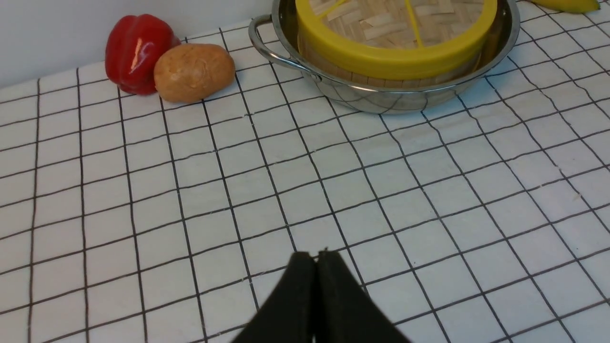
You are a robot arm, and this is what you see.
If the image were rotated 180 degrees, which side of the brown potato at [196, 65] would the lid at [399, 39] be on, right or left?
left
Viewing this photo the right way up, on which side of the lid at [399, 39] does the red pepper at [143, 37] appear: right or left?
left
